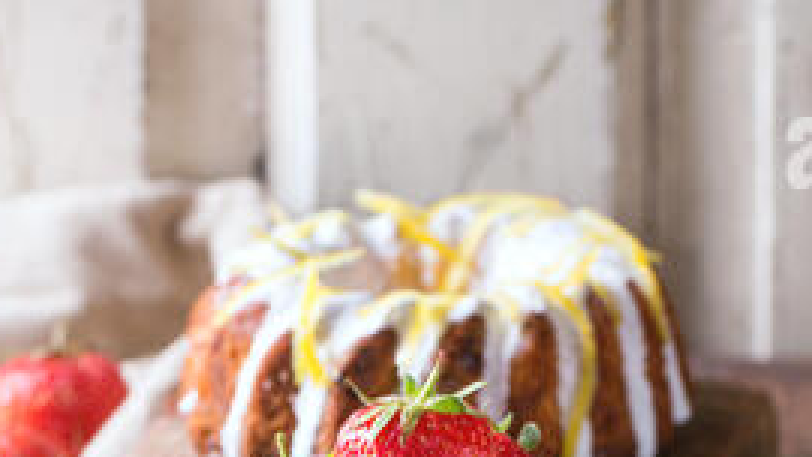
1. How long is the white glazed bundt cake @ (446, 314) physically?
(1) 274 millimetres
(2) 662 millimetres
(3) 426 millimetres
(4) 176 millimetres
4
